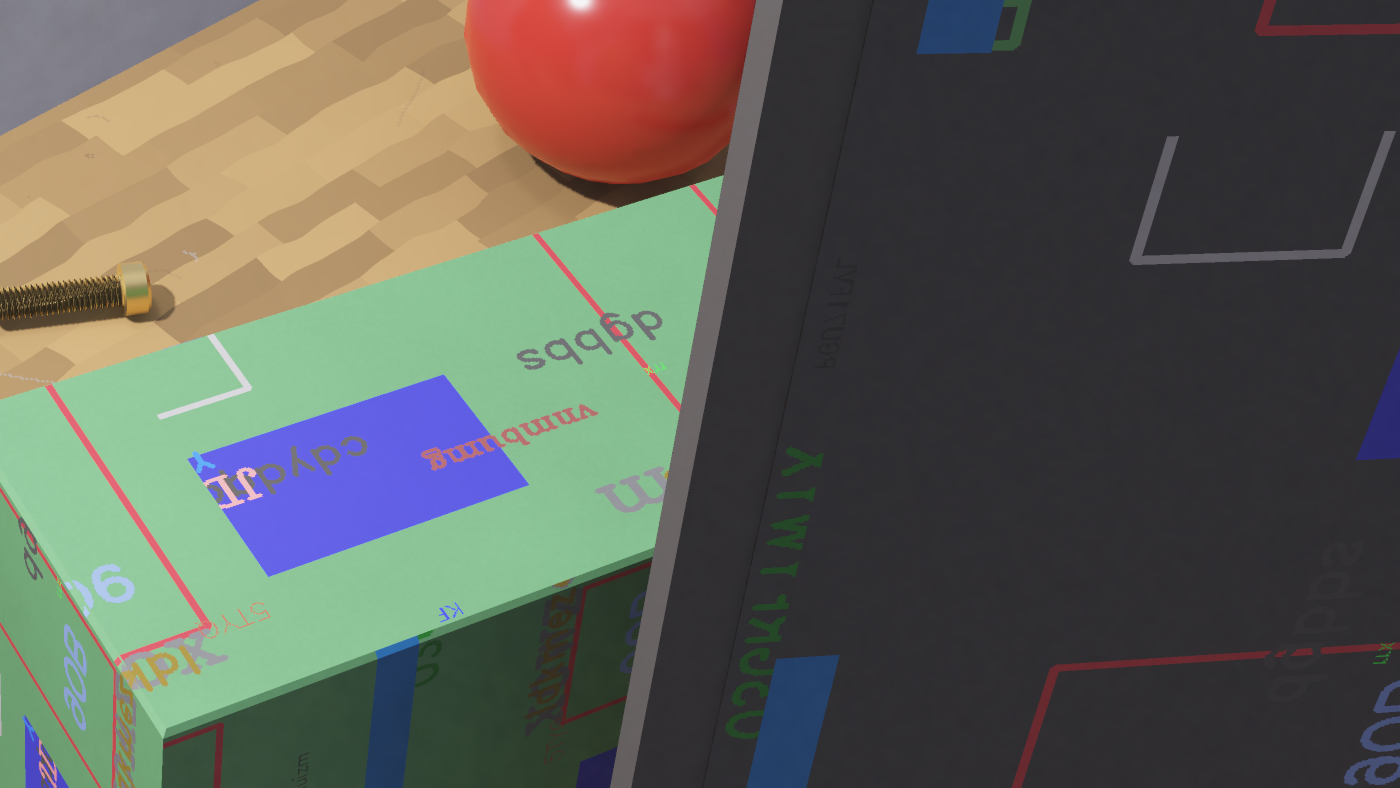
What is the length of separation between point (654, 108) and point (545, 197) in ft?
0.16

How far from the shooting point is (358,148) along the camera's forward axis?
815mm

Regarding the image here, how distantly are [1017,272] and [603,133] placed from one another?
1.455 feet

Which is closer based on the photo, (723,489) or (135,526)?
(723,489)

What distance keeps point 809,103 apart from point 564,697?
0.15m

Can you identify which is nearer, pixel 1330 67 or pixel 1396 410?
pixel 1330 67

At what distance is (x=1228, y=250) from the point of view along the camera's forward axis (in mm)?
347

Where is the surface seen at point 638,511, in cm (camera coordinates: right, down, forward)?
(-0.9, 1.6, 44.8)

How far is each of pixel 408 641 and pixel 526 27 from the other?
369 mm

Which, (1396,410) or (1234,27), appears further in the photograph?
(1396,410)

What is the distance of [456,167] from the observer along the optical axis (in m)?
0.81

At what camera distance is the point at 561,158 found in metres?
0.79

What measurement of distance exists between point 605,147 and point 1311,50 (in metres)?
0.46

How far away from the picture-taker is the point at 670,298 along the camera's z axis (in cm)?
48.1

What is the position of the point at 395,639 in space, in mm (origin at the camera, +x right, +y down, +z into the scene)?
(-40, 32, 425)

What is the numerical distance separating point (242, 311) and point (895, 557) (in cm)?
41.8

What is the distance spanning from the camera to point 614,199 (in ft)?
2.67

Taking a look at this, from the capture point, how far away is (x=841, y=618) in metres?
0.38

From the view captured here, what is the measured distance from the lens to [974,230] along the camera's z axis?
13.27 inches

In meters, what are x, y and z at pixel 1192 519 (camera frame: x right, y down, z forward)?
(0.058, 0.015, 0.378)

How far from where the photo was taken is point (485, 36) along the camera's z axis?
2.577ft

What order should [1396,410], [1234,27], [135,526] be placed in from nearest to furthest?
[1234,27], [1396,410], [135,526]

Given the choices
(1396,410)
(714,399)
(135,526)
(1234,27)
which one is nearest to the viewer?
(1234,27)
